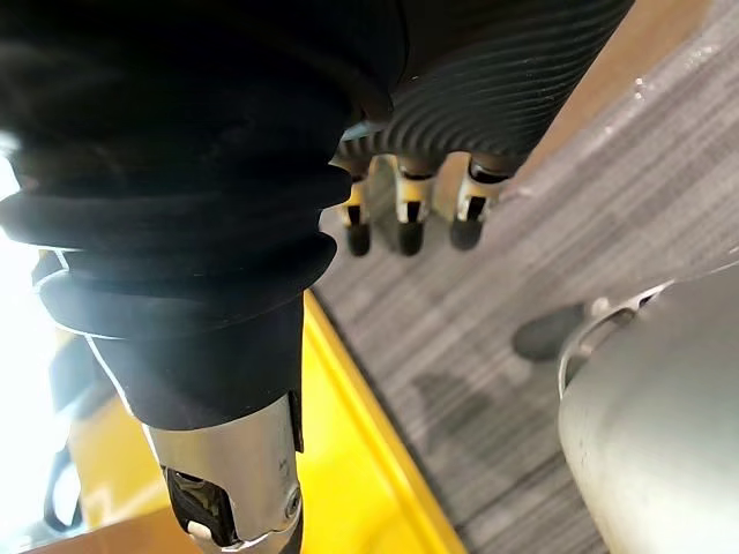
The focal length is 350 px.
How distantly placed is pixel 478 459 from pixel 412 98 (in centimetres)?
57.6

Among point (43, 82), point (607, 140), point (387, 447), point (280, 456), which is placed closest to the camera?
point (43, 82)

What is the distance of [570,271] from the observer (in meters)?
0.539

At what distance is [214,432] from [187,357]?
20 mm

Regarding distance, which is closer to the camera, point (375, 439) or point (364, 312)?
point (375, 439)

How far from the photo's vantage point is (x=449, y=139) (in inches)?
3.92

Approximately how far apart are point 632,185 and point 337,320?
52.6 centimetres

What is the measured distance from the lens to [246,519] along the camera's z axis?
8.8 centimetres

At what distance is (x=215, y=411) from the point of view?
0.073 m

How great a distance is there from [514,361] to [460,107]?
53.2cm

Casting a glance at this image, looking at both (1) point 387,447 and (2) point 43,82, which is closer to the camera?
(2) point 43,82

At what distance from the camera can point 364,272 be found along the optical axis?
0.670 m

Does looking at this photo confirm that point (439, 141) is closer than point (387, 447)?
Yes

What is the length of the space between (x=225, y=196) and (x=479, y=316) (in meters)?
0.571

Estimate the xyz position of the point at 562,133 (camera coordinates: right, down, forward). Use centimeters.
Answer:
(32.6, -25.8, 56.3)

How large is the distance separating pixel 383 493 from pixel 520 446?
0.823 ft

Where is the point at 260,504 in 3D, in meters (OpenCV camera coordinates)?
(-0.025, 0.053, 0.088)

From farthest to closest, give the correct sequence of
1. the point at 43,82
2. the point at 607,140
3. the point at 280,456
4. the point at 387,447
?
the point at 607,140 → the point at 387,447 → the point at 280,456 → the point at 43,82

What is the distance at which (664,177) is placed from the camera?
20.26 inches

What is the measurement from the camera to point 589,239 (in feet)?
1.763

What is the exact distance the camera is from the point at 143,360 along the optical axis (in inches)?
2.56

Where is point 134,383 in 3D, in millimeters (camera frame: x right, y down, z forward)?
(-44, 18, 68)

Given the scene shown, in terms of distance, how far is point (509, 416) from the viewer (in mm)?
535
